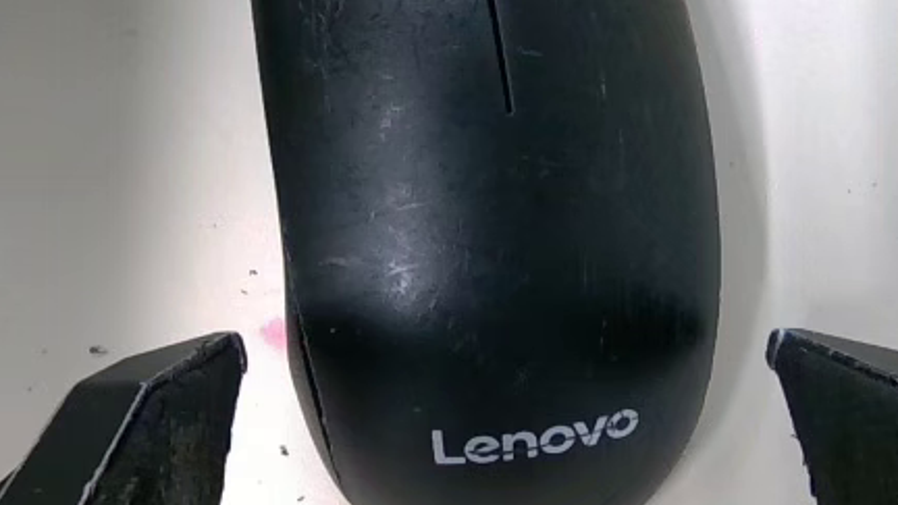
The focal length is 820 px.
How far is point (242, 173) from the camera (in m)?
0.137
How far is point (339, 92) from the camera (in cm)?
10.7
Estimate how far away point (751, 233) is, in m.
0.139
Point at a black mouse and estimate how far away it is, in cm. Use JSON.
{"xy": [483, 82], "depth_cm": 10.6}
